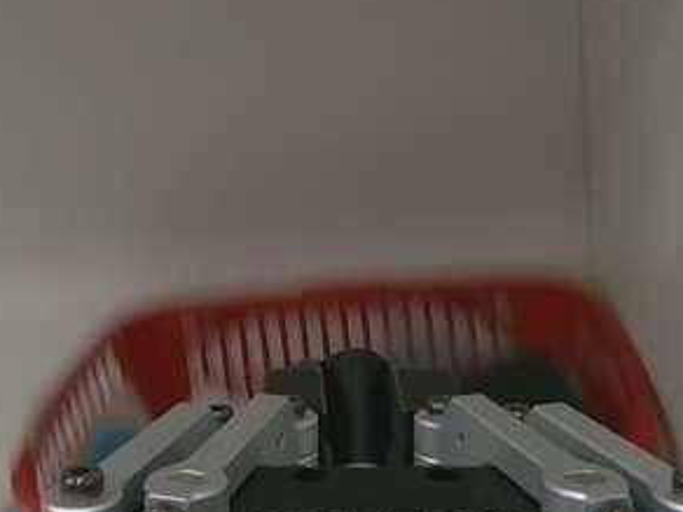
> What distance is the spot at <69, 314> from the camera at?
52.2 cm.
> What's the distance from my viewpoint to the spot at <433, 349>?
49.1 cm.
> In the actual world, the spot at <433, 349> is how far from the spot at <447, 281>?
3.7 cm.
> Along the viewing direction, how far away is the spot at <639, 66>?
35.6 cm.
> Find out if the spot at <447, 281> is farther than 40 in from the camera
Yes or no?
No.
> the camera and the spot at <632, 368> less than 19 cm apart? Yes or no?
No.
